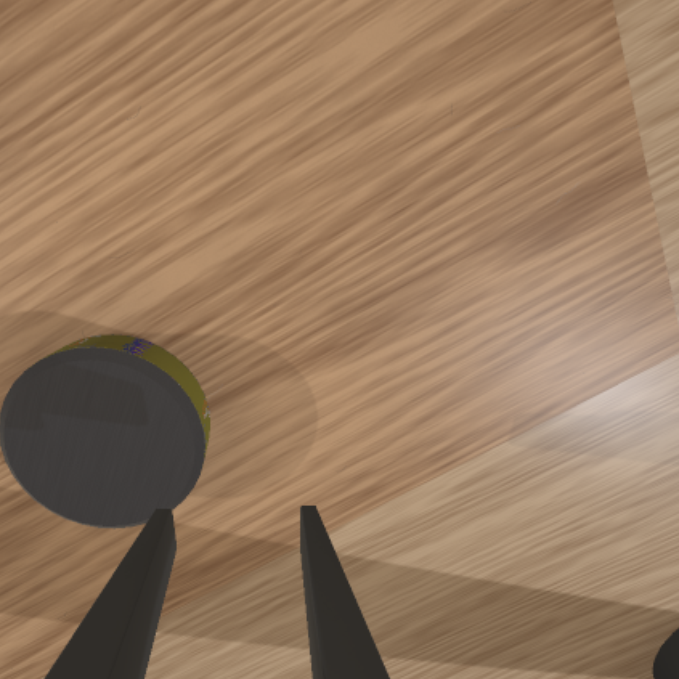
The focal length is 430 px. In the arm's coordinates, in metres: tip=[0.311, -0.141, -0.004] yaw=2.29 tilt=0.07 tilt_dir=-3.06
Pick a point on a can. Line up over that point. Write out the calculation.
Can: pixel (106, 430)
Where the gripper would land: (242, 414)
Error right in the picture ≈ -0.055 m
Error up in the picture ≈ 0.008 m (as if seen from straight overhead; perspective puts the point's pixel below the landing spot)
Picture right, in the arm's axes = (cos(yaw), sin(yaw)) = (cos(2.29), sin(2.29)) = (-0.659, 0.752)
Picture up, in the arm's axes = (-sin(yaw), cos(yaw)) = (-0.752, -0.659)
Move = error right × picture right + error up × picture up = -0.055 × (-0.659, 0.752) + 0.008 × (-0.752, -0.659) = (0.030, -0.047) m
Target = tip + move = (0.311, -0.141) + (0.030, -0.047) = (0.341, -0.188) m
Length of the move = √(0.030² + (-0.047)²) = 0.056 m
Lined up to begin with (within 0.02 m)? 0.056 ≥ 0.02, so no
